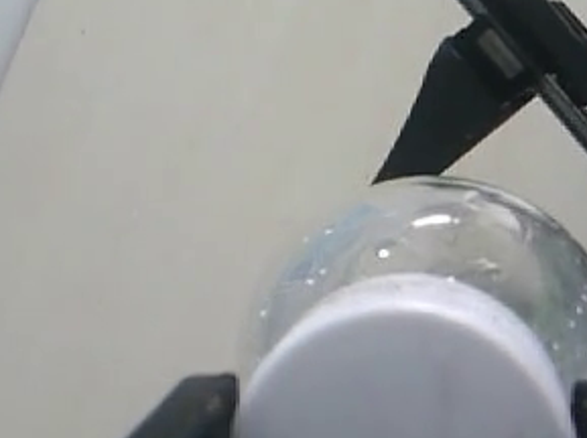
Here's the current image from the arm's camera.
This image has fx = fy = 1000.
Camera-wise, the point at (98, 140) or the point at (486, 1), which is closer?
point at (486, 1)
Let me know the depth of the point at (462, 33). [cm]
24.2
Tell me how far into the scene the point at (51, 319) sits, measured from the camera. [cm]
39.9
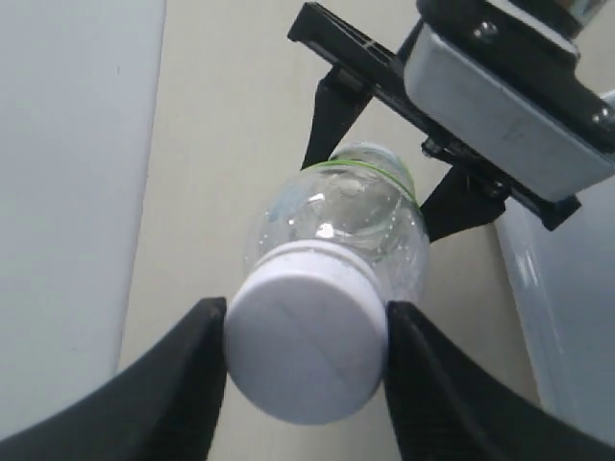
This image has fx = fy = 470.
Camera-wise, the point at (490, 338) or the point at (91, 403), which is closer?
point at (91, 403)
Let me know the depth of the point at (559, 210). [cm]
21.5
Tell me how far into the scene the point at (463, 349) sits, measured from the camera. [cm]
29.3
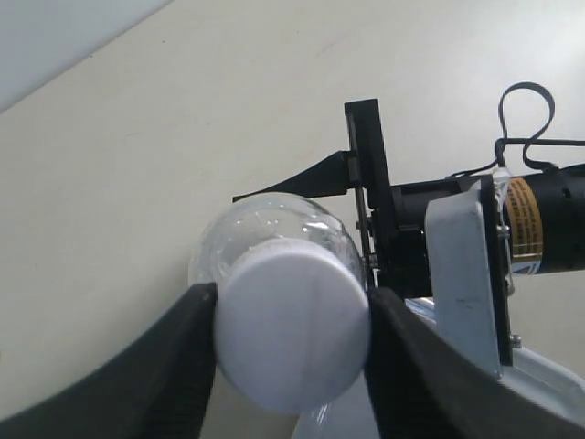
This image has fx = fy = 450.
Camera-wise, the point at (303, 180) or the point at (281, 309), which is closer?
point at (281, 309)
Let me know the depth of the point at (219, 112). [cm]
39.2
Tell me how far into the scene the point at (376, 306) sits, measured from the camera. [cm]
10.6
